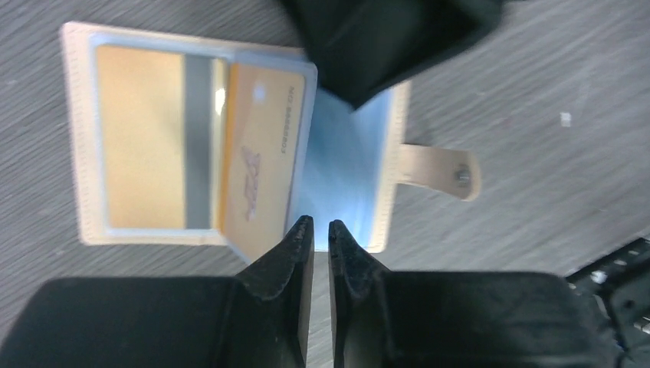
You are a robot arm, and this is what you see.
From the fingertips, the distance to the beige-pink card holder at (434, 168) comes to 7.0 cm.
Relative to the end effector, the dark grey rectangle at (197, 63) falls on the left.
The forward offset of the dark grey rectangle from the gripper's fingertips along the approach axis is 5.6 cm.
